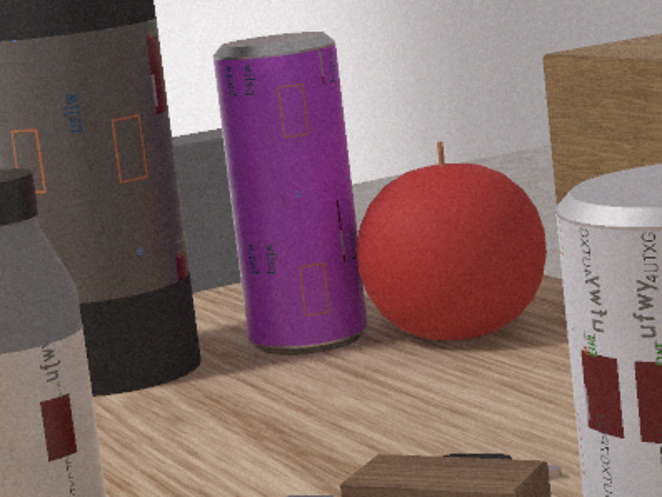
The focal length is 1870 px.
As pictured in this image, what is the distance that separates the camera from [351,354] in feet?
2.61

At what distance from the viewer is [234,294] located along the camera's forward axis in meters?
0.94

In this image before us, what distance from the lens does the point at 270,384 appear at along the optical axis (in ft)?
2.50

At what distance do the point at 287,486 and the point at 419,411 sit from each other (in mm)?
86

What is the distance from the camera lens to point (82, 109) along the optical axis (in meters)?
0.75

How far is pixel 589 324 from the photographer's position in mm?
485

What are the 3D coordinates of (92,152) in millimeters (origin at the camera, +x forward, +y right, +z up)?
(755, -97, 39)

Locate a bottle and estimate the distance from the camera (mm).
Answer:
(14,389), 555 mm

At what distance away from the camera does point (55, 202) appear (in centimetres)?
75.9

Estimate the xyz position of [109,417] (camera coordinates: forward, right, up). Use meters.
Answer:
(0.741, -0.088, -0.067)

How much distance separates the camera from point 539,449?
642mm

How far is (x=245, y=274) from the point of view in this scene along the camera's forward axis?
2.645 feet
